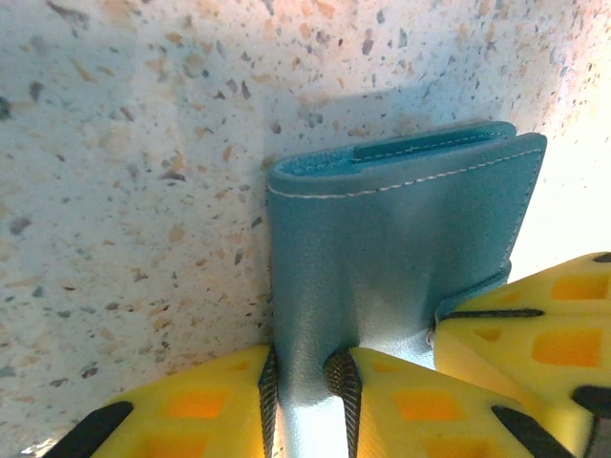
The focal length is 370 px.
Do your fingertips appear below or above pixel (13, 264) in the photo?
Below.
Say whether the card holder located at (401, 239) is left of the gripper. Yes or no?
No.
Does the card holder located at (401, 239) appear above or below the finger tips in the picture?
Above.
